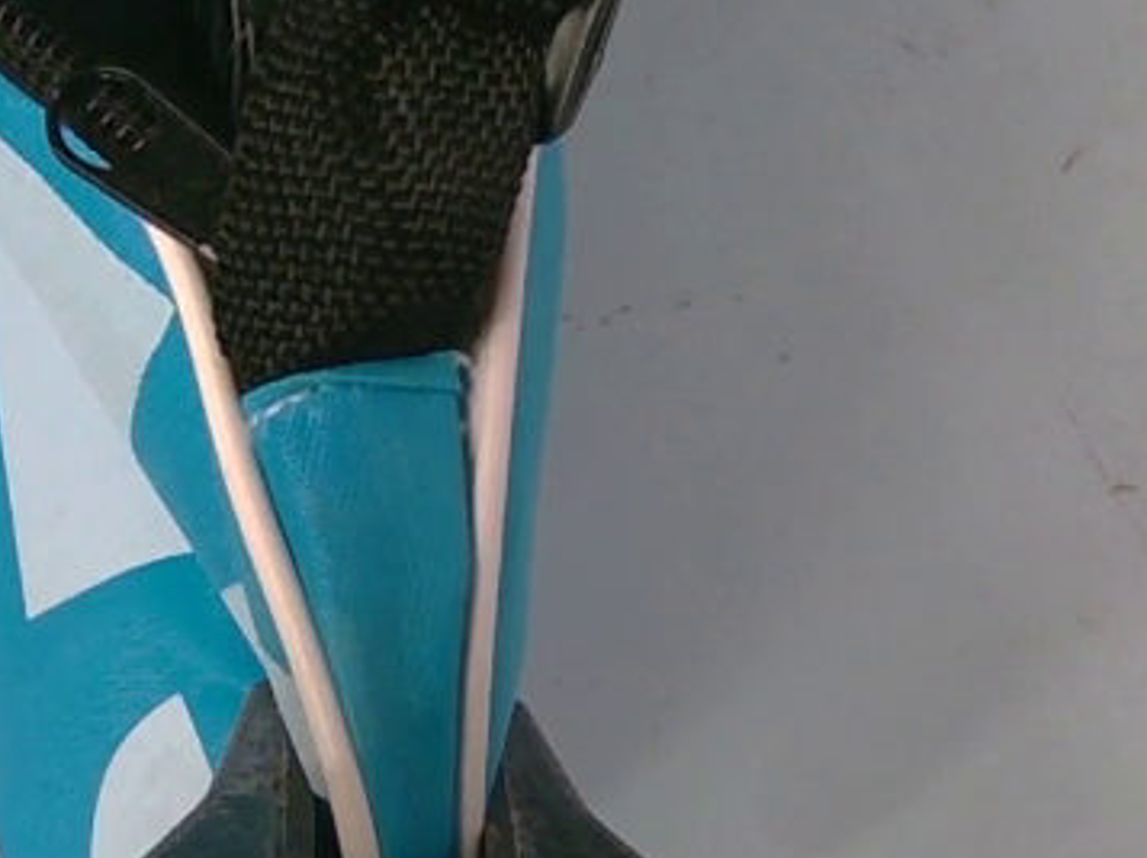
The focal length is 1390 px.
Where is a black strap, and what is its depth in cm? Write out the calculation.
Location: (393, 114)
Edges: (269, 15), (545, 121)
Size in pixels = sqrt((545 - 269)**2 + (121 - 15)**2) = 296 px
Physical size ~ 2.0 cm
Depth = focal length * physical size / size in pixels = 1390 * 2.0 / 296 = 9.4 cm
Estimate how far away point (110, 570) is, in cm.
17.7
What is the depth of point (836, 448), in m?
0.348
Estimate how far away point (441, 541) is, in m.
0.099
